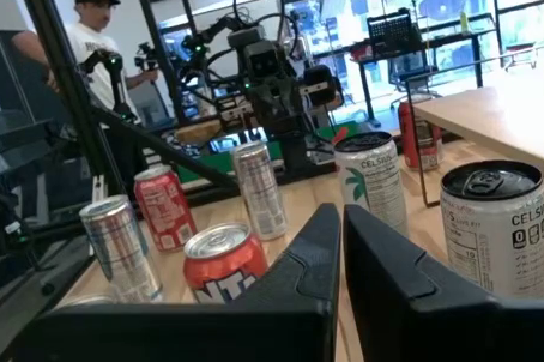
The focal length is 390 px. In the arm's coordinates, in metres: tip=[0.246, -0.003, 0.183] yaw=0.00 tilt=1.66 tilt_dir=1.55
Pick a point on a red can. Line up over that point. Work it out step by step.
Red can: pixel (225, 263)
Going straight down, the gripper lands: below the image
Offset right in the image: about -0.099 m
Offset up in the image: about 0.174 m
Image right, in the arm's axes = (cos(yaw), sin(yaw)) = (cos(0.00), sin(0.00)) = (1.000, 0.000)
Image up, in the arm's axes = (-sin(yaw), cos(yaw)) = (0.000, 1.000)
Move = offset right * image right + offset up * image up = -0.099 * (1.000, 0.000) + 0.174 * (0.000, 1.000) = (-0.099, 0.174) m
New position = tip + move = (0.246, -0.003) + (-0.099, 0.174) = (0.147, 0.171) m
Length of the move = sqrt((-0.099)^2 + 0.174^2) = 0.200 m
Lined up before moving (within 0.02 m)? 0.200 >= 0.02, so no
